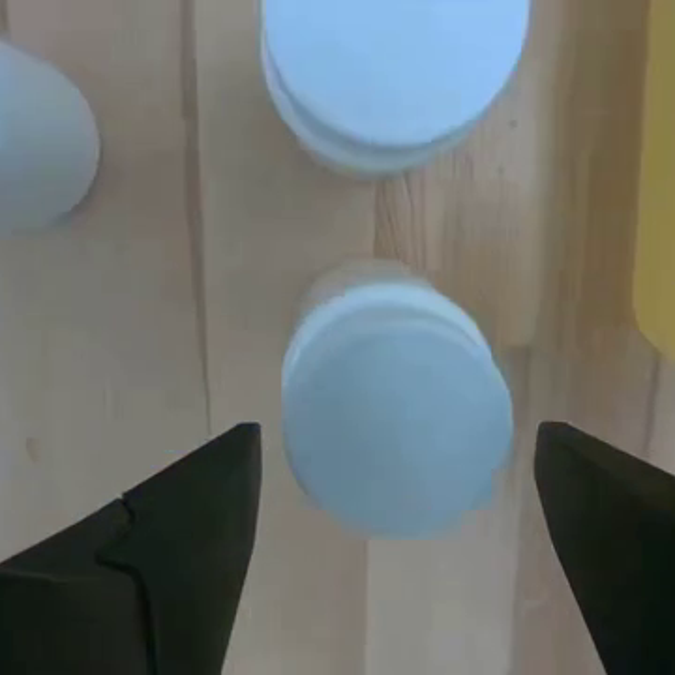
Shift needed to aim at the pill bottle at (396, 413), excluding any forward motion? I need it in centimeters. left 0.2 centimeters, up 1.3 centimeters
Find the depth of the pill bottle at (396, 413). I need it in centimeters. 9.2 centimeters
